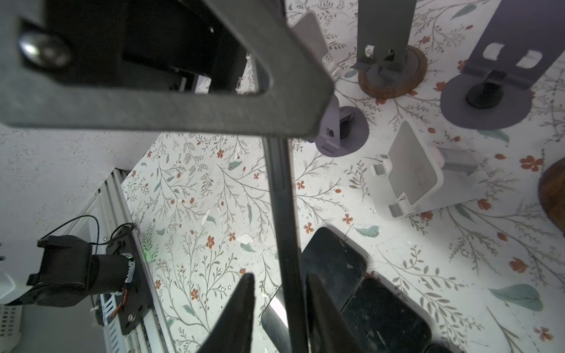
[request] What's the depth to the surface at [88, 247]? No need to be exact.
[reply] 13 inches
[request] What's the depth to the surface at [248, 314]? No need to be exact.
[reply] 3 inches
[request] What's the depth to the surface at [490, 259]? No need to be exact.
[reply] 8 inches
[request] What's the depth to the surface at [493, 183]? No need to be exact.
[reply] 8 inches
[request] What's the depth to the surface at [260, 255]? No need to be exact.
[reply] 12 inches
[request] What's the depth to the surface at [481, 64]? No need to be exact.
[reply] 8 inches
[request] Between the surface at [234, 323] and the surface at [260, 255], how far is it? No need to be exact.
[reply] 10 inches
